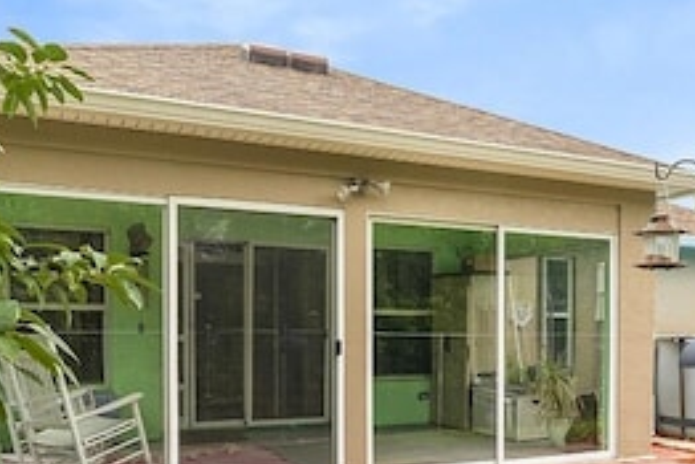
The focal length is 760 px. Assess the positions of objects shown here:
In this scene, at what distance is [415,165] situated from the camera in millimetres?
6415

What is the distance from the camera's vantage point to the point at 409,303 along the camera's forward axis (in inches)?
253

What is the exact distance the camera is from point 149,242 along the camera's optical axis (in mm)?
5851

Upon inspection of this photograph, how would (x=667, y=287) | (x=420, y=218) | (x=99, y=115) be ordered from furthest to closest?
1. (x=667, y=287)
2. (x=420, y=218)
3. (x=99, y=115)

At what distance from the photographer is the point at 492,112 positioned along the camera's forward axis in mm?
9011

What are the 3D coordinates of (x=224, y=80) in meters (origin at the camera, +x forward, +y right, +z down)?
(7.16, -1.00, -1.26)

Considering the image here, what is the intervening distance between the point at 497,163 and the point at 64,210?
10.7ft

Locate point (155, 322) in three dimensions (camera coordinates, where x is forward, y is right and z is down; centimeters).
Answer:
(585, -136, 69)

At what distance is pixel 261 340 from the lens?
20.2 feet

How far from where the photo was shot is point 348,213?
627 centimetres

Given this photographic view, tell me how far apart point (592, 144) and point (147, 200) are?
4443 millimetres

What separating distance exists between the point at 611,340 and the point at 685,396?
84.8 inches

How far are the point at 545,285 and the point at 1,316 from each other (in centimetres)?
574

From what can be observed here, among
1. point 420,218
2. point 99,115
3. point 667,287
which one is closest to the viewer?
point 99,115

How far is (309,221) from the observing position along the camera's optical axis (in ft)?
20.5

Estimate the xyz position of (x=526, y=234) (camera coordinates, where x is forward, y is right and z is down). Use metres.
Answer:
(6.84, 1.65, 0.03)

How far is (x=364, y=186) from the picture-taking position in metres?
6.22

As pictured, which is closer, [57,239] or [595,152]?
[57,239]

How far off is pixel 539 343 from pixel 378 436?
5.93ft

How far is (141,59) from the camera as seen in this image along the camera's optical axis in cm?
739

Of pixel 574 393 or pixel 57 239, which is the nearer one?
pixel 57 239

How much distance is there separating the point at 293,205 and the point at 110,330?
5.29 ft
